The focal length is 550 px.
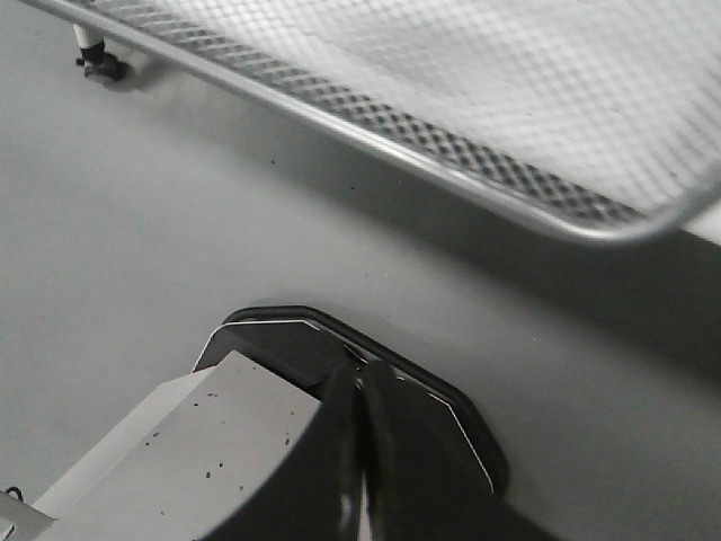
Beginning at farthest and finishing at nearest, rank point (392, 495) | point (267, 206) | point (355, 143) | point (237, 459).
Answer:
1. point (267, 206)
2. point (237, 459)
3. point (355, 143)
4. point (392, 495)

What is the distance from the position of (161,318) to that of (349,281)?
384mm

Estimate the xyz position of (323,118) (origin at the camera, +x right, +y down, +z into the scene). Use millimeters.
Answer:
(-11, -48, 192)

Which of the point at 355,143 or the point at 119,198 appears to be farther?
the point at 119,198

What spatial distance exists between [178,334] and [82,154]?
0.44 metres

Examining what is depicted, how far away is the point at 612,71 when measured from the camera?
0.745ft

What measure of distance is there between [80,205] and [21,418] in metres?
0.45

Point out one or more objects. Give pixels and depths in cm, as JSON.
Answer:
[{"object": "grey block", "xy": [203, 441], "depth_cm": 62.2}]

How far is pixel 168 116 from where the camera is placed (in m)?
1.14

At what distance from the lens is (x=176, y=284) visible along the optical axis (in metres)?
1.10

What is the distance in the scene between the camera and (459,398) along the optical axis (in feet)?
3.02

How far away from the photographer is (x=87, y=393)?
3.636 ft

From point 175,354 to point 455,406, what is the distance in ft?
1.79

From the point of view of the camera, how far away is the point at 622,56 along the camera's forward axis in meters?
0.23

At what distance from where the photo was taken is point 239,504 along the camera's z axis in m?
0.57

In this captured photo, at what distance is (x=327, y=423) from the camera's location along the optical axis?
89 millimetres

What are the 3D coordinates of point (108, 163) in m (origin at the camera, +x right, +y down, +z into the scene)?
(-0.513, -0.193, 1.155)

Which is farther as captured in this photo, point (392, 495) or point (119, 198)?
point (119, 198)
